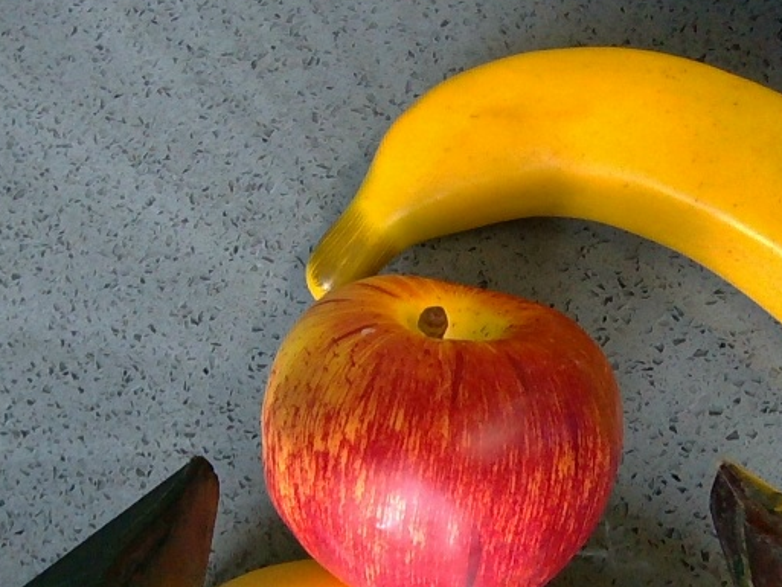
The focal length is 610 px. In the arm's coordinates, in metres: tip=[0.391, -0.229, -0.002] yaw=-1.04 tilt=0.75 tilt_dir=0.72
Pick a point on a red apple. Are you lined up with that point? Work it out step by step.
Red apple: pixel (442, 464)
Going straight down, the gripper lands at: (456, 480)
Offset right in the picture ≈ -0.002 m
Offset up in the picture ≈ 0.002 m
Picture right, in the arm's axes = (cos(yaw), sin(yaw)) = (cos(-1.04), sin(-1.04)) = (0.506, -0.862)
Picture up, in the arm's axes = (-sin(yaw), cos(yaw)) = (0.862, 0.506)
Move = offset right × picture right + offset up × picture up = -0.002 × (0.506, -0.862) + 0.002 × (0.862, 0.506) = (0.001, 0.003) m
Target = tip + move = (0.391, -0.229) + (0.001, 0.003) = (0.392, -0.226) m
Distance to move = √(0.001² + 0.003²) = 0.003 m
Lined up (within 0.02 m)? 0.003 < 0.02, so yes
